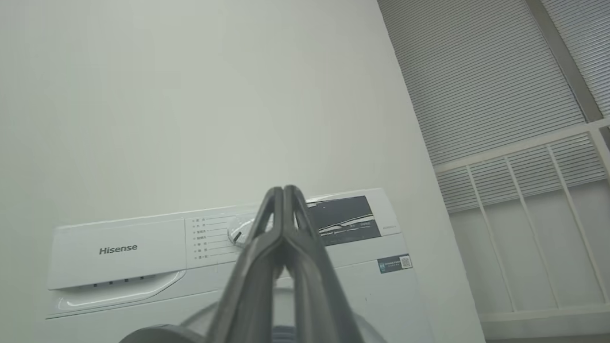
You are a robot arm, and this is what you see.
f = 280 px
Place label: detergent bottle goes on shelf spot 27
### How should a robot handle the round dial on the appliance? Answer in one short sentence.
Grip it lightly by its edge and turn it slowly without pulling on it.

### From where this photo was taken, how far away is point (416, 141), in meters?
1.40

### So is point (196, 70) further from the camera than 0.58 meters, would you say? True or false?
True.

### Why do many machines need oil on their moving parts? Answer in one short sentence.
Oil reduces friction so the parts wear down more slowly.

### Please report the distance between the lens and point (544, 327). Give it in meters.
1.61

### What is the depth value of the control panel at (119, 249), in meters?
0.42

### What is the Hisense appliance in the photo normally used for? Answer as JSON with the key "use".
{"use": "washing clothes"}

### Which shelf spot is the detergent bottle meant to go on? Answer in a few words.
Shelf spot 27

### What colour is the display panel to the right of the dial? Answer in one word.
Black

